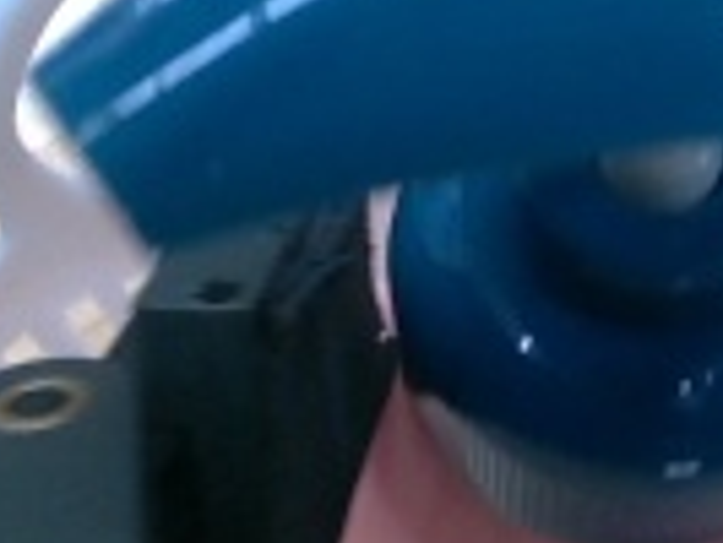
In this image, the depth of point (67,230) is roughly 13.4 cm.
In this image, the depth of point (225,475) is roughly 8.0 cm.
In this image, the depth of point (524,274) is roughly 8.0 cm.
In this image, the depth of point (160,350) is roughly 7.9 cm.
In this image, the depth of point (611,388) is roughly 7.8 cm.
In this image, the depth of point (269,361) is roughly 7.7 cm.
